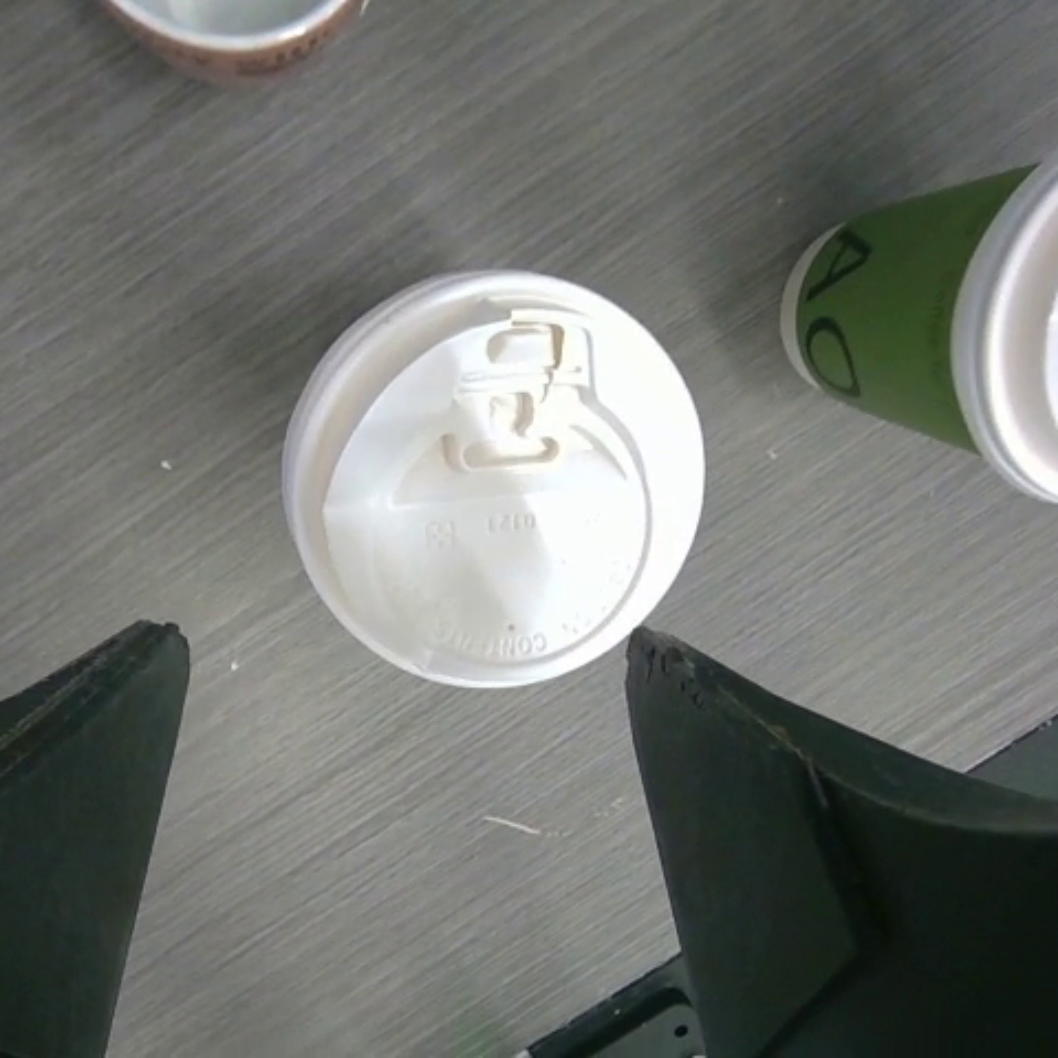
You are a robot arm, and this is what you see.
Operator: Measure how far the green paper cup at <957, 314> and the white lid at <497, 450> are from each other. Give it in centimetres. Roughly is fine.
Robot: ~12 centimetres.
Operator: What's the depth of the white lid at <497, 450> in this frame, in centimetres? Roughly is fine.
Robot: ~17 centimetres.
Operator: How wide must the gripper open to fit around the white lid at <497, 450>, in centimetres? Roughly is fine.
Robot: ~9 centimetres.
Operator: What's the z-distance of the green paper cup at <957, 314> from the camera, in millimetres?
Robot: ~198 millimetres.
